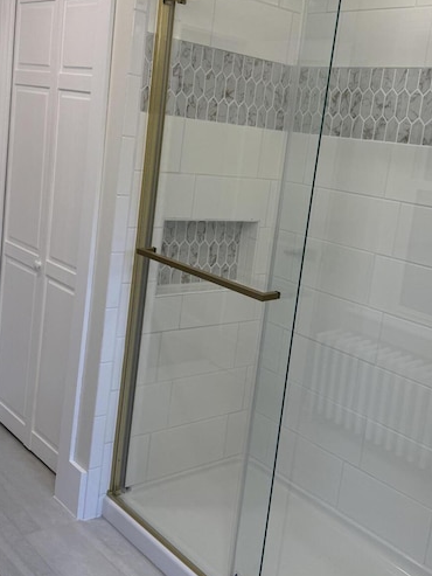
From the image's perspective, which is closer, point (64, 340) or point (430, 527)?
point (430, 527)

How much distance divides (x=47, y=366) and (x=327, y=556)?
1340 mm

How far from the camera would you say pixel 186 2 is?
91.1 inches

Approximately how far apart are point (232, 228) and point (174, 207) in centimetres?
30

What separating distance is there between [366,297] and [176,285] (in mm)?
661

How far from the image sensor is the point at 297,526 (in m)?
2.45

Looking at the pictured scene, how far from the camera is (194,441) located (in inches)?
96.8

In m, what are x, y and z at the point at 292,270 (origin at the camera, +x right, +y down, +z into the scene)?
(0.22, -0.05, 2.02)

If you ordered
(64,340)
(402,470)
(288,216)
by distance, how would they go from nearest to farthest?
(288,216)
(402,470)
(64,340)

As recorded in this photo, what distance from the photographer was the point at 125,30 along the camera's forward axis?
7.76 feet

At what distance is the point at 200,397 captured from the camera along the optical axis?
243 centimetres

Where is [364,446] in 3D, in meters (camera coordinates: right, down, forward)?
(0.53, 0.56, 2.53)

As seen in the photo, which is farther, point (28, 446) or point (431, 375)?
point (28, 446)

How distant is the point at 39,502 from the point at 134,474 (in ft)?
1.36

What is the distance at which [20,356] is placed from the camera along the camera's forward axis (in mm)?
3174

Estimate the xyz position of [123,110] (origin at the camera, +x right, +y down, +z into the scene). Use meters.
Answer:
(-0.32, -0.61, 2.38)

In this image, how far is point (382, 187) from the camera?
2348 mm

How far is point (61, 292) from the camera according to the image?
2.85 m

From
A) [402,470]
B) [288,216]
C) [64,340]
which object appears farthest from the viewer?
[64,340]

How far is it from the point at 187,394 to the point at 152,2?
135cm

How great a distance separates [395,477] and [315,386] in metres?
0.43

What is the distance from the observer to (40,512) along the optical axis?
2.71 m

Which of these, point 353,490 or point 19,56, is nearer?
point 353,490
